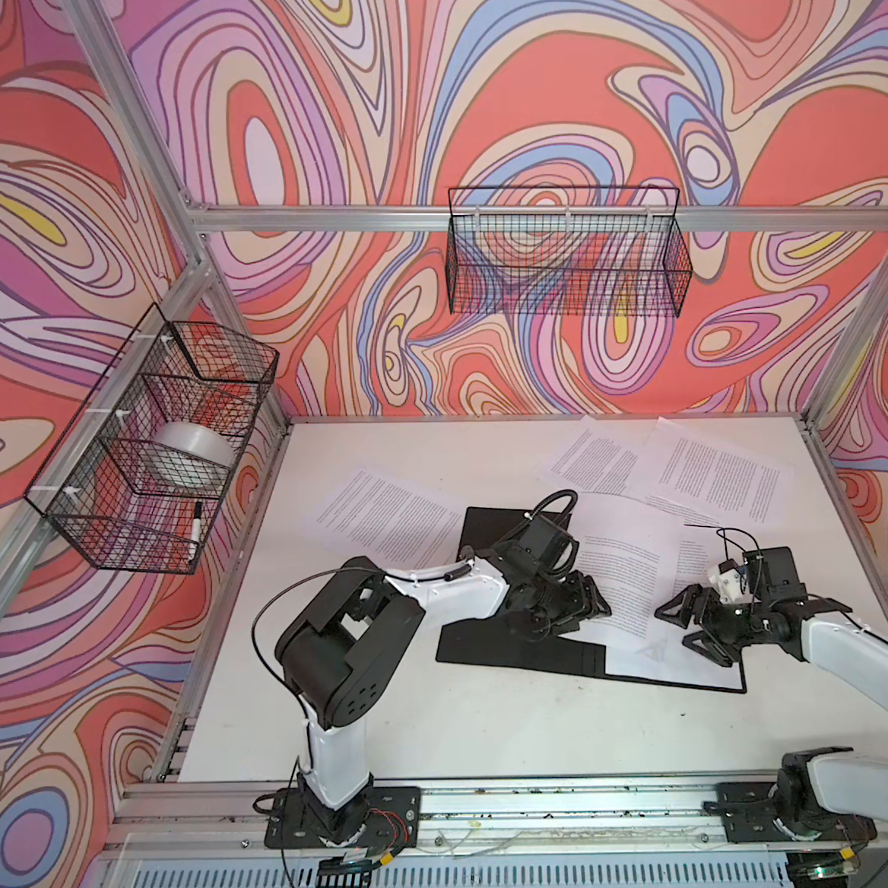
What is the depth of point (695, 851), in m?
0.728
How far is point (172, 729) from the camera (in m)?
0.868
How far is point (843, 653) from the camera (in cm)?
58.1
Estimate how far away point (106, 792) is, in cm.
73.5
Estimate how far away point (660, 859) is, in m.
0.724
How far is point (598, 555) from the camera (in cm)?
99.4
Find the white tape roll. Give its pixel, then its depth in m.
(185, 458), 0.713 m
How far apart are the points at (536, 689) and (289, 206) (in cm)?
87.5
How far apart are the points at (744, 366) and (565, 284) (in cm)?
43.8
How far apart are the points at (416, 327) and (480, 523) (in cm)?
40.8
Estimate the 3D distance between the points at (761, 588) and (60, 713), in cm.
88.6
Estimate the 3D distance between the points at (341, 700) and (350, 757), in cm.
17.4
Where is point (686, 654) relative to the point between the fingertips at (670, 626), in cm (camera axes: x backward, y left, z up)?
0.6, -2.4, -4.3
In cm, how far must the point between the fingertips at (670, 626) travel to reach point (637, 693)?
11.6
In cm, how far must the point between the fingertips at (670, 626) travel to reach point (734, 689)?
12.7
